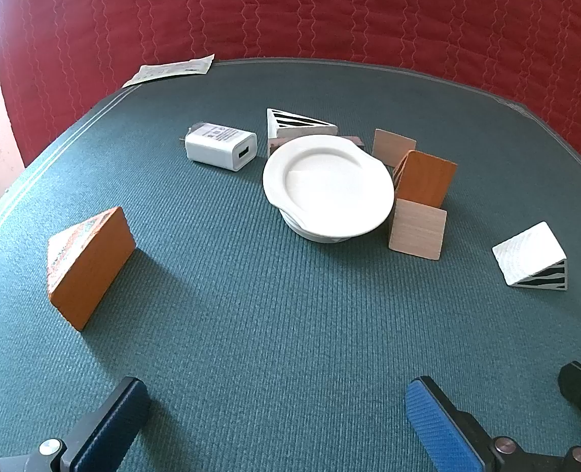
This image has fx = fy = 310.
Query: Which has the lower depth value, the zebra-striped wedge at (x=295, y=124) or the surface at (x=497, y=318)?
Result: The surface at (x=497, y=318).
Query: Any idea how far the zebra-striped wedge at (x=295, y=124) is from the surface at (x=134, y=428)?
Result: 18.7 centimeters.
Query: Tell me the distance from the viewpoint to the white charger at (x=221, y=146).
Result: 19.6 centimeters.
Query: Which has the larger depth value, the large orange wedge at (x=89, y=264) or the small pale wedge at (x=394, y=146)?
Result: The small pale wedge.
Query: The surface at (x=164, y=185) closer than the surface at (x=134, y=428)?
Result: No.
Query: Looking at this photo, is the surface at (x=28, y=423) or the surface at (x=184, y=53) farther from where the picture was taken?
Result: The surface at (x=184, y=53).
Query: Let me know the depth of the surface at (x=463, y=165).
Result: 23.9 centimeters.
Query: Depth to the surface at (x=103, y=107), please.
Result: 35.7 centimeters.
